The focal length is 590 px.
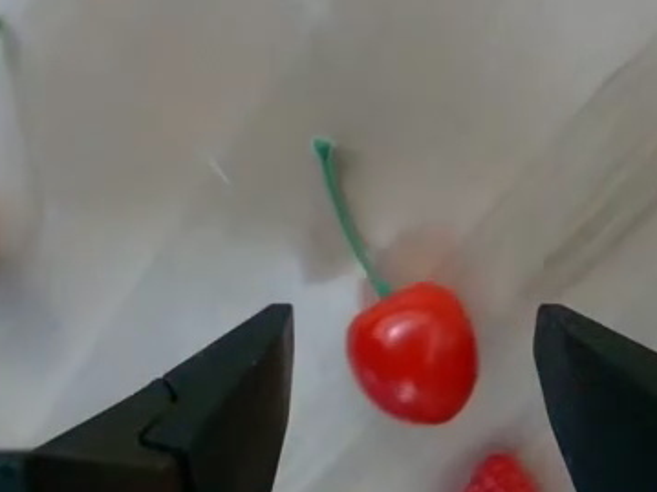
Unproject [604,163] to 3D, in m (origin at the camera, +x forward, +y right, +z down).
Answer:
(0.101, 0.049, -0.015)

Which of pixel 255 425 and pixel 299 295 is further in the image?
pixel 299 295

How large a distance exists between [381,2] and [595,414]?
7.2cm

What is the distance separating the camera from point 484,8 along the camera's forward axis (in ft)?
0.310

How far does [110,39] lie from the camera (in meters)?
0.107

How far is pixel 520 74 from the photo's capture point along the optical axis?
0.097 meters

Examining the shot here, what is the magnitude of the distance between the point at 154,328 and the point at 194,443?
0.072 m

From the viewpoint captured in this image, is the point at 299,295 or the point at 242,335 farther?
the point at 299,295

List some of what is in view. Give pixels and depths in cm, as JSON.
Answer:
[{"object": "bright red cherry", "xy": [412, 352], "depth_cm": 10.5}]

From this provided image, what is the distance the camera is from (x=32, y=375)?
140 mm

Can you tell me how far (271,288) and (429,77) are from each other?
52mm

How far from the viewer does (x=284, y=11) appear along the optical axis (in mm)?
100

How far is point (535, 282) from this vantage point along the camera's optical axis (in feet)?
0.366

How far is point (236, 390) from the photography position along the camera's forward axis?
0.074m

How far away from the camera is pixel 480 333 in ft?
0.386

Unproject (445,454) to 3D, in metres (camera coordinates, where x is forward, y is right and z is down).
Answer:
(0.131, 0.026, 0.046)

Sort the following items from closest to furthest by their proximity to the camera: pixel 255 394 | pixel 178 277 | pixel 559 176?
1. pixel 255 394
2. pixel 559 176
3. pixel 178 277

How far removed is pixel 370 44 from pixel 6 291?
0.308ft
